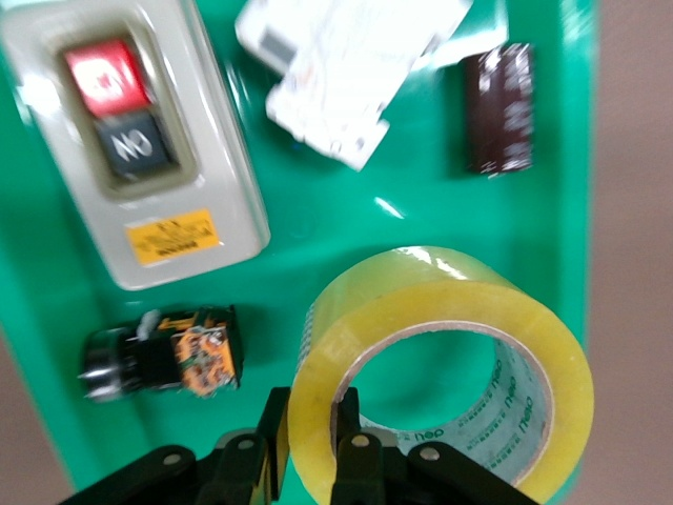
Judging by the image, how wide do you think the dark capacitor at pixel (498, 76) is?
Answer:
2.7 centimetres.
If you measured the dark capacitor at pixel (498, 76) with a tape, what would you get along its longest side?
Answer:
5.0 centimetres.
